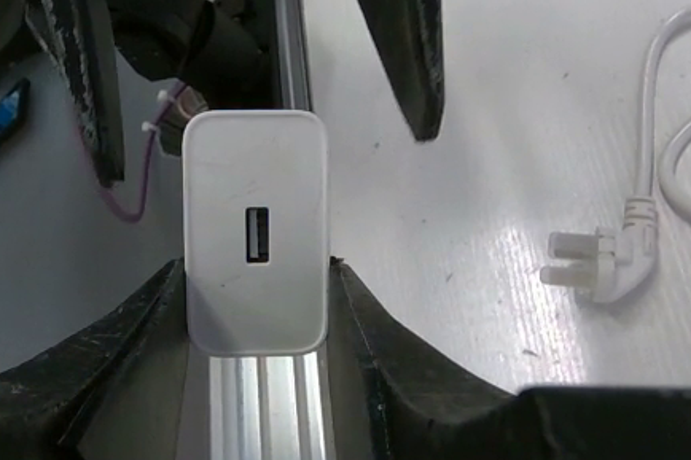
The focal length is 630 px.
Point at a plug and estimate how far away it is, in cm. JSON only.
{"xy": [610, 260], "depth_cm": 27.8}
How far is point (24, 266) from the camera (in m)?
0.656
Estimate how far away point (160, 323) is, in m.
0.108
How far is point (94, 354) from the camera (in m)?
0.089
